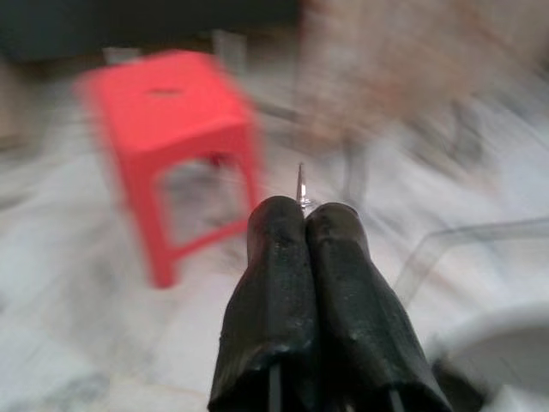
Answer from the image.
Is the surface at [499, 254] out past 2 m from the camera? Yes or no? no
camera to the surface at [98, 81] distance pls It's roughly 76.0 cm from the lens.
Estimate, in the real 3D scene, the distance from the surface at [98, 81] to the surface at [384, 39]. About 65.0 cm.
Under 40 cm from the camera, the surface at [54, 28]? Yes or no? no
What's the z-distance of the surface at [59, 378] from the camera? Roughly 78.2 cm.
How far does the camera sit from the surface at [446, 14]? Somewhere near 80.5 cm.
